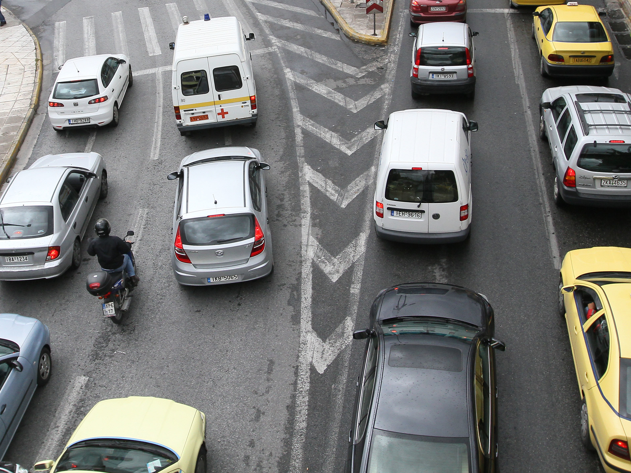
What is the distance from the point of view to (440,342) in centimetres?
719

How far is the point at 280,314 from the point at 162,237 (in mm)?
3286

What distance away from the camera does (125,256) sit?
1005 centimetres

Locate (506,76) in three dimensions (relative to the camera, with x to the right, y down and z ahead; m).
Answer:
(5.12, -4.30, 15.94)

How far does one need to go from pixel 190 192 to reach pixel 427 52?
7.45 m

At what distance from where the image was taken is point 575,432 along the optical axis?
7.53 meters

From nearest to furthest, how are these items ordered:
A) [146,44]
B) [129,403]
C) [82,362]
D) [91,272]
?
[129,403]
[82,362]
[91,272]
[146,44]

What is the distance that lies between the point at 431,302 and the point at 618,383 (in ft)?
8.01

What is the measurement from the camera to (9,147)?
587 inches

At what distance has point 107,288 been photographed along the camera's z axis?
9.34 meters

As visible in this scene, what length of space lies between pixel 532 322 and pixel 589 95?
5318mm

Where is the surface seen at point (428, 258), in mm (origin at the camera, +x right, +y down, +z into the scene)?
(2003, 386, 10543)

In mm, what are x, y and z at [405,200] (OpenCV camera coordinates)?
(1493, -594, 9849)

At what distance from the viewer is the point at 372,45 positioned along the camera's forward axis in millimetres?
18385

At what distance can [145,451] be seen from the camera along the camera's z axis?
6542mm

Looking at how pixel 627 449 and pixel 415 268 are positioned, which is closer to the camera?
pixel 627 449

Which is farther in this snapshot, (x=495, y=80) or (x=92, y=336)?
(x=495, y=80)

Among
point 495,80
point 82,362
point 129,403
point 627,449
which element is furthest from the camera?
point 495,80

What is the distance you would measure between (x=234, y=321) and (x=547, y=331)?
15.9 ft

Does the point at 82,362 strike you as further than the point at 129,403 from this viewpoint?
Yes

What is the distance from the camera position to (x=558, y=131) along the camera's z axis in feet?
38.4

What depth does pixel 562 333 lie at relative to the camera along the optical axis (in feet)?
29.2

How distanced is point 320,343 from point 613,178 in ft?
19.0
